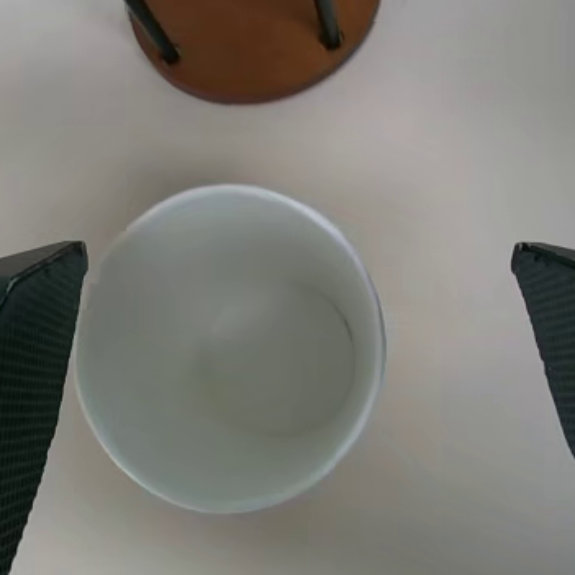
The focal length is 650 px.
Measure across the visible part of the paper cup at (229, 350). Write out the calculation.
Real size ≈ 7.3 cm
Edge pixels: (157, 494), (302, 205)
Apparent size = √((302 - 157)² + (494 - 205)²) = 323 px
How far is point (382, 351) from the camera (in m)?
0.141
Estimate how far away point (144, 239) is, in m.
0.162
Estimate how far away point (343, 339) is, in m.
0.227
